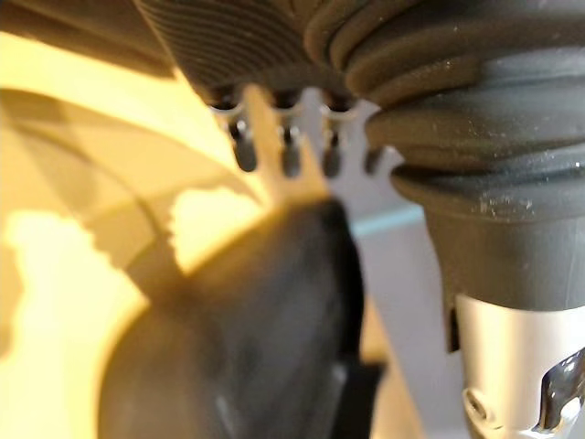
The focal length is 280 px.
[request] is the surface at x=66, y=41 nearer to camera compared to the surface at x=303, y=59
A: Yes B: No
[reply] B: No
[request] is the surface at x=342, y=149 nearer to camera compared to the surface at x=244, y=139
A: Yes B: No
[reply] B: No
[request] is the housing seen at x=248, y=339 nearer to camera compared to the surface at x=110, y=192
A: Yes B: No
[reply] B: No
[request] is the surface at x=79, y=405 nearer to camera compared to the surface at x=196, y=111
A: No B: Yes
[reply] B: Yes
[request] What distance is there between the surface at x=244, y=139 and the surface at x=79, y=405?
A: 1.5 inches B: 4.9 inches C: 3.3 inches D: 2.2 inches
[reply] B: 4.9 inches
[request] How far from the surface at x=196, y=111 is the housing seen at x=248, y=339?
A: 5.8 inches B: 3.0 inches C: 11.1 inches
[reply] A: 5.8 inches
